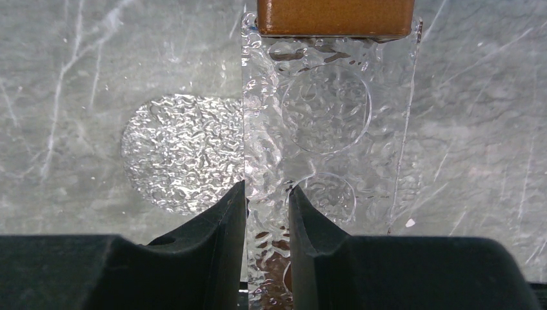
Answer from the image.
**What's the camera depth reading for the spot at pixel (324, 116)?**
12.6 centimeters.

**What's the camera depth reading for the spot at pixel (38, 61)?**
24.4 centimeters.

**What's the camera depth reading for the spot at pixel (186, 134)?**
26.3 centimeters.

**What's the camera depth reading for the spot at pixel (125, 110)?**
25.7 centimeters.

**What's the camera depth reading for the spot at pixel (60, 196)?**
27.6 centimeters.

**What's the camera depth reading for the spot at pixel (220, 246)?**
7.9 centimeters.

